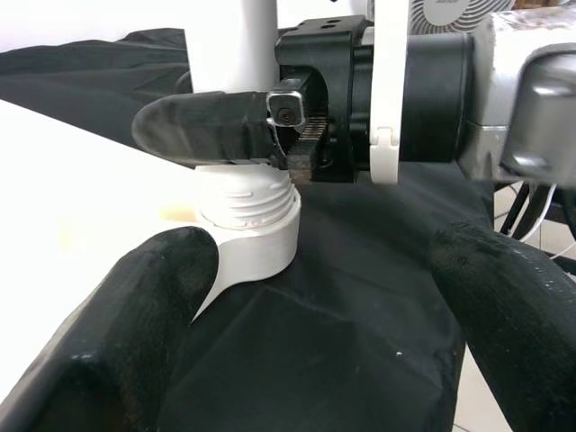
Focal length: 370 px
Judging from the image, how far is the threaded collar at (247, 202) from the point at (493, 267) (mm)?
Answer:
Approx. 130 mm
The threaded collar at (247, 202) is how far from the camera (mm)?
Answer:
Approx. 185 mm
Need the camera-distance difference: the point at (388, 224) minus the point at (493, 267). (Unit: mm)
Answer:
Approx. 188 mm
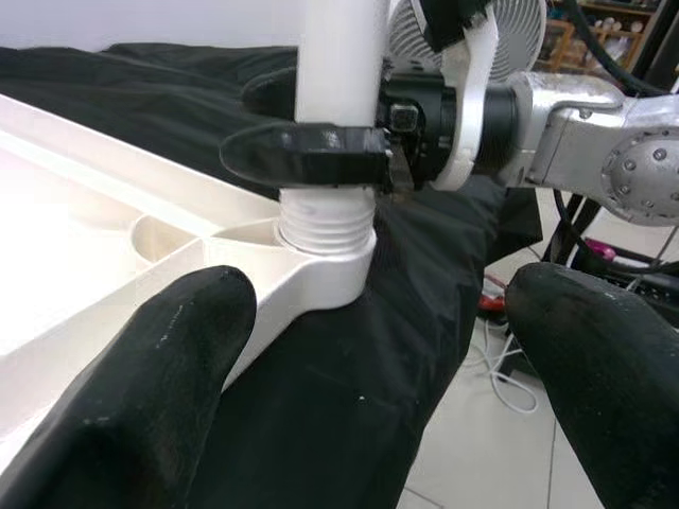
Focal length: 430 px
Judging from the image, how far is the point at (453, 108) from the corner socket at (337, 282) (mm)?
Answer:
Approx. 103 mm
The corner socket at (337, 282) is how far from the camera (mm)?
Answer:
Approx. 229 mm
